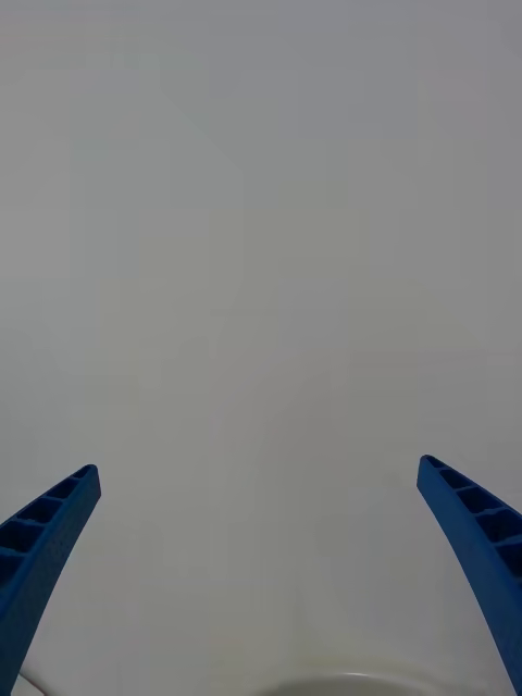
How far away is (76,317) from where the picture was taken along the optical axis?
368 mm

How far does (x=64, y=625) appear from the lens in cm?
43.1

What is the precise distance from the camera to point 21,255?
37.8 centimetres

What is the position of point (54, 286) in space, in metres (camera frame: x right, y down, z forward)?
(-0.180, -0.055, 0.372)

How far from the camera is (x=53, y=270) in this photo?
0.371 metres

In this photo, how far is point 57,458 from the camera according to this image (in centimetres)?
39.3

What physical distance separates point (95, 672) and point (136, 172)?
47.1cm

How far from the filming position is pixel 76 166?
1.150 feet

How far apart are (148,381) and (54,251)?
0.142 m

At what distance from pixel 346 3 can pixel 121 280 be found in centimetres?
24.9

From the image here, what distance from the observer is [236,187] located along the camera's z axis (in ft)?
1.004

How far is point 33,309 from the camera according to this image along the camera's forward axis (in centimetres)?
38.1

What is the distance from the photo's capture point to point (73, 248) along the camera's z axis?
362 mm

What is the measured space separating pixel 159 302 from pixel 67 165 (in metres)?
0.143

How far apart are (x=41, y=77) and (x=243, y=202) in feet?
0.697

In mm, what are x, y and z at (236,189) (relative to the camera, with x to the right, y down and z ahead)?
(-17, -115, 306)

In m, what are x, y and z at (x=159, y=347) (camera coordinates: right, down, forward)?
(-0.080, -0.001, 0.343)

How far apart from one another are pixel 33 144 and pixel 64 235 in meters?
0.083
